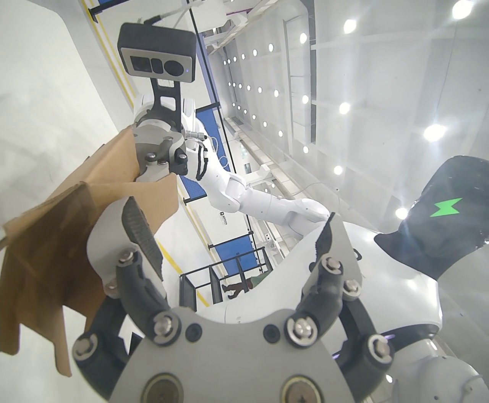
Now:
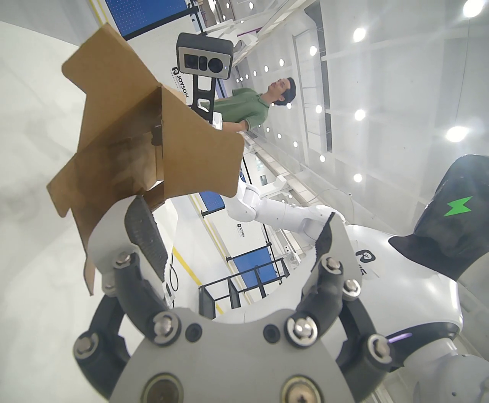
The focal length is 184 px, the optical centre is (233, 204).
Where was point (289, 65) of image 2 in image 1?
[278, 51]
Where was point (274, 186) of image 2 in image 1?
[257, 175]
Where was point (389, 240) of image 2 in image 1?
[375, 238]
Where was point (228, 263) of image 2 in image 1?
[210, 250]
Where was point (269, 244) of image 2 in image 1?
[251, 232]
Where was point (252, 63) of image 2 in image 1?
[241, 45]
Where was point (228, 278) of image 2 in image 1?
[210, 267]
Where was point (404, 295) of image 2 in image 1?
[389, 296]
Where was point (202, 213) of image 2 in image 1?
[184, 201]
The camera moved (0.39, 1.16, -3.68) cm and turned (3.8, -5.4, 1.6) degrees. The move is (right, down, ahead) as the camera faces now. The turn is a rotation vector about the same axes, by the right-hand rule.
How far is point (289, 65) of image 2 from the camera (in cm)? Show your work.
Same point in image 1: (278, 51)
Lens distortion: too large to triangulate
Estimated depth ≈ 463.6 cm
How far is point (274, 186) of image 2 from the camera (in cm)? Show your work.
Same point in image 1: (257, 175)
Lens distortion: small
With the camera's turn undone = (257, 175) rotated by (-3.8, 5.4, -1.6) degrees = (274, 186)
Parallax in x = 274 − 274 = 0 px, too small to triangulate
Estimated depth ≈ 598.7 cm
